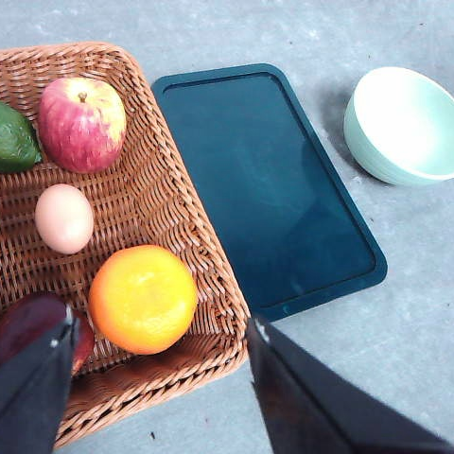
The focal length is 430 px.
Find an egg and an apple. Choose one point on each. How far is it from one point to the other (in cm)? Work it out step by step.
Egg: pixel (62, 213), depth ≈ 32.1 cm
Apple: pixel (81, 111), depth ≈ 32.4 cm
Offset in the image plane ≈ 7.8 cm
Depth offset = 32.4 − 32.1 = 0.3 cm
Total distance = √(offset in the image plane² + depth offset²) = √(7.8² + 0.3²) = 7.8 cm
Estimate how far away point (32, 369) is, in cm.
9.4
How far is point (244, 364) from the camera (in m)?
0.36
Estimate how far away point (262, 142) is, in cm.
45.5
